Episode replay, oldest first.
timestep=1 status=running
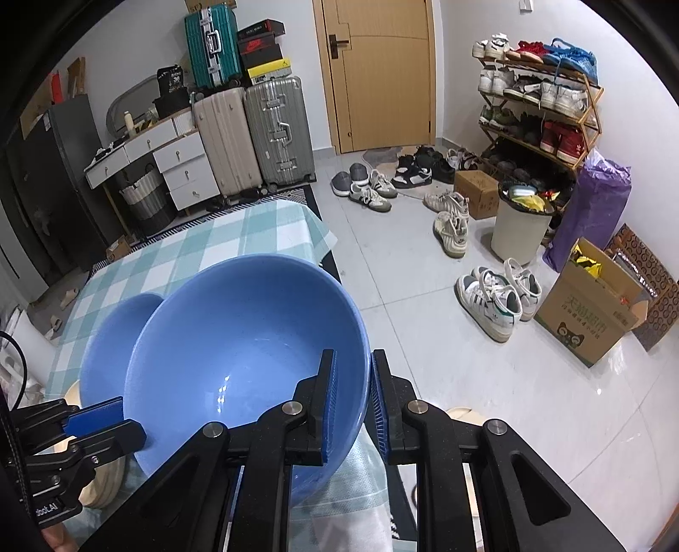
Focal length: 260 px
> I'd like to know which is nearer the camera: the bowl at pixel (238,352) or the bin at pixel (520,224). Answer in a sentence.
That would be the bowl.
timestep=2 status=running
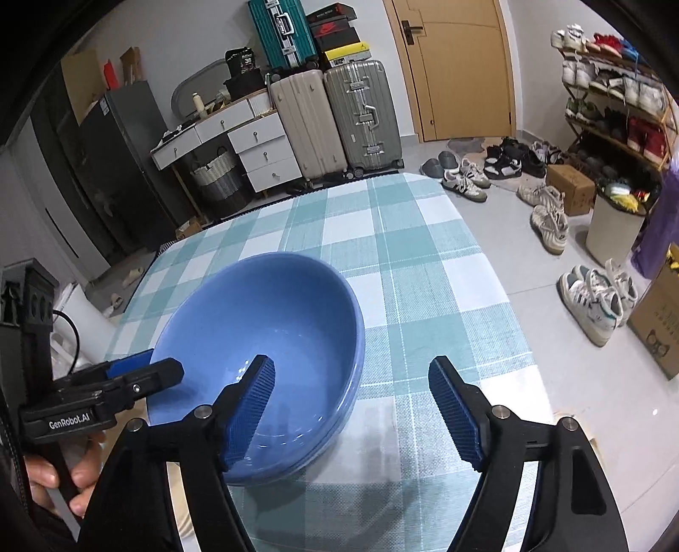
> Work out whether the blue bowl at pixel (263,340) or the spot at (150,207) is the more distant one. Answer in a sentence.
The spot at (150,207) lies farther out.
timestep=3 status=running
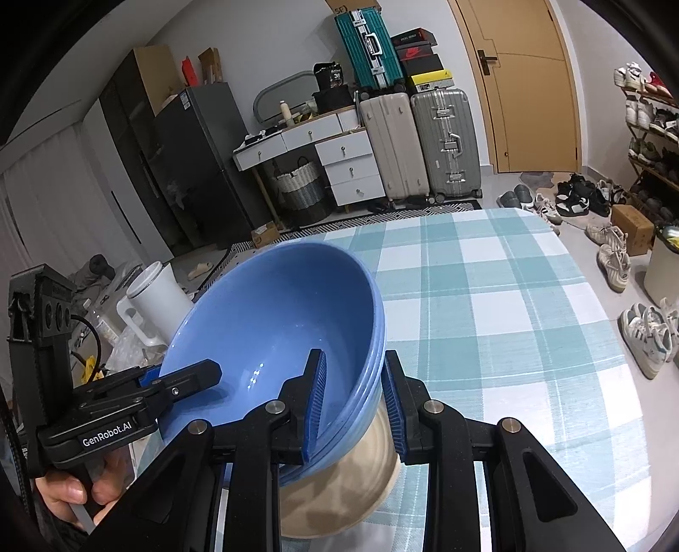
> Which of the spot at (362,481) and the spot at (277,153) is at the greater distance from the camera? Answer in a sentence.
The spot at (277,153) is farther.
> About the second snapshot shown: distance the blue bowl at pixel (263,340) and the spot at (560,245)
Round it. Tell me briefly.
About 1.14m.
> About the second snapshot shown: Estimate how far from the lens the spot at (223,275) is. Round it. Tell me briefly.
Close to 0.23m.
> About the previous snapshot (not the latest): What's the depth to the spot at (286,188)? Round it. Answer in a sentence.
Its depth is about 1.76m.
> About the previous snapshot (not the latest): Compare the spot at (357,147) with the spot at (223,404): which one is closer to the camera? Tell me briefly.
The spot at (223,404), by the look of it.
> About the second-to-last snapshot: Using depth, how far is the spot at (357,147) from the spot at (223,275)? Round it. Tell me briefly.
Just about 1.60m.
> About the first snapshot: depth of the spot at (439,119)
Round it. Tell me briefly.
2.08m from the camera.
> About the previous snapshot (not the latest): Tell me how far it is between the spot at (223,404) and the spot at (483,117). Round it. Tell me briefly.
Roughly 2.65m in a straight line.
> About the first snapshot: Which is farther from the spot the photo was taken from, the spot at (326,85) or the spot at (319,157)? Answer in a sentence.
The spot at (319,157) is more distant.
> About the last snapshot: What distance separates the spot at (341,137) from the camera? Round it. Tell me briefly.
Depth: 1.54m.
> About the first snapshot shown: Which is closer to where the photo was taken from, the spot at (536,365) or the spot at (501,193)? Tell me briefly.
Going with the spot at (536,365).
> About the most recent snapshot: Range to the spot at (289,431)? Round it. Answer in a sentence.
I'd estimate 0.07m.
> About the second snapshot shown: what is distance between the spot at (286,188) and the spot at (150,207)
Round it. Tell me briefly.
~1.24m
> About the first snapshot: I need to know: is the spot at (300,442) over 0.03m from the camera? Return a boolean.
true
